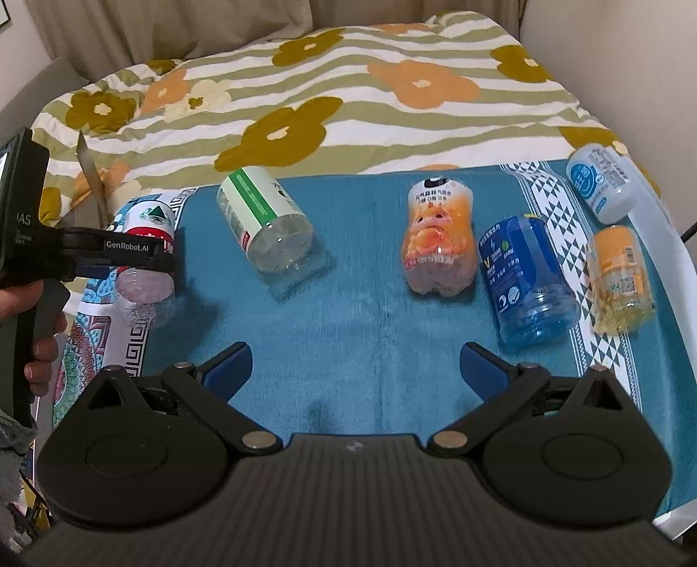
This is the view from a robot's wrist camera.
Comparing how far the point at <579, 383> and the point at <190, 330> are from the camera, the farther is the point at <190, 330>.
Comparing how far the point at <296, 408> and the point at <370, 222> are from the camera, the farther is the point at <370, 222>.
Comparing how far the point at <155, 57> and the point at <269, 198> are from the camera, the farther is the point at <155, 57>.
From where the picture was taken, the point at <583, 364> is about 22 centimetres away.
